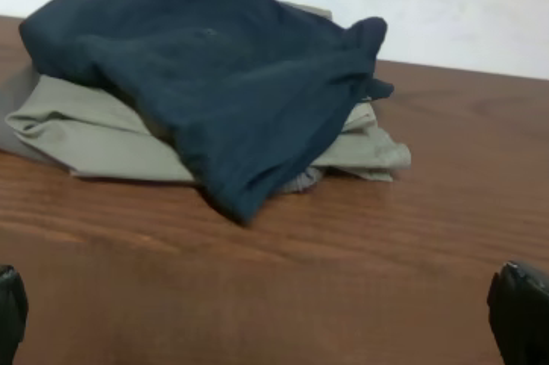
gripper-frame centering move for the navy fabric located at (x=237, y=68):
1.8 cm to the left, 6.9 cm down.
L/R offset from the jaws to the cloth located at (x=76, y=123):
13.4 cm to the left.
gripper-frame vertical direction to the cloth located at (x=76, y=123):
Down.
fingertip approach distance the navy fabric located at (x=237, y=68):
30.4 cm.
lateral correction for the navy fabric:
Left.
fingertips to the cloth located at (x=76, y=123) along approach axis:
25.0 cm.
